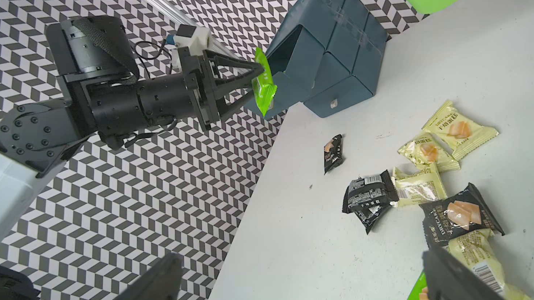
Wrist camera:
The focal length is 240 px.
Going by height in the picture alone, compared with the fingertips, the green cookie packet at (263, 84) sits higher.
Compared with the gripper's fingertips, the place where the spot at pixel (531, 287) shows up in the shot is lower.
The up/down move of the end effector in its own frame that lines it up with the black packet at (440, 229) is 13.5 centimetres down.
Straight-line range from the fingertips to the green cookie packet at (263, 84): 26.5 centimetres.
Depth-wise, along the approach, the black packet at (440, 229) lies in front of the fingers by 12.9 centimetres.
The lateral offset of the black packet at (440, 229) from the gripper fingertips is 16.5 centimetres to the right.
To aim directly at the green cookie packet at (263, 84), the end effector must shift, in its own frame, down.
